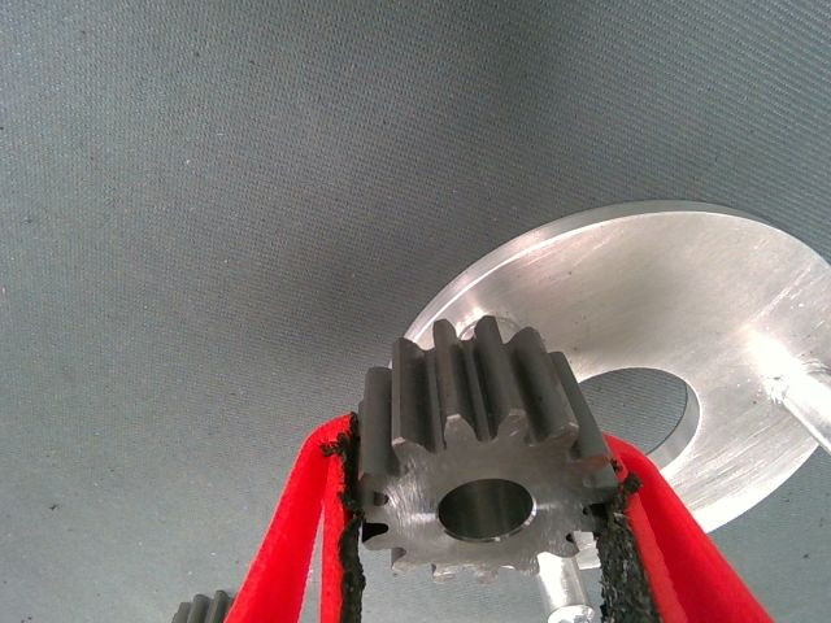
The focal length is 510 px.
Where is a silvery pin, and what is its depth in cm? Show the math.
Location: (568, 605)
Edges: (542, 594), (582, 585)
Size in pixels = √((582 - 542)² + (594 - 585)²) = 41 px
Real size ≈ 1.3 cm
Distance from the camera = focal length × real size / size in pixels = 510 × 1.3 / 41 = 16.2 cm
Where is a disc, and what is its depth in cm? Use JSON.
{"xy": [649, 299], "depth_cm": 12.1}
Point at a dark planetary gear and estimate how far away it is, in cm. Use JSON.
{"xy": [474, 443], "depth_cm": 7.2}
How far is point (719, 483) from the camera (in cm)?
16.3
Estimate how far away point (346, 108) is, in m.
0.098
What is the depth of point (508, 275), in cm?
11.5
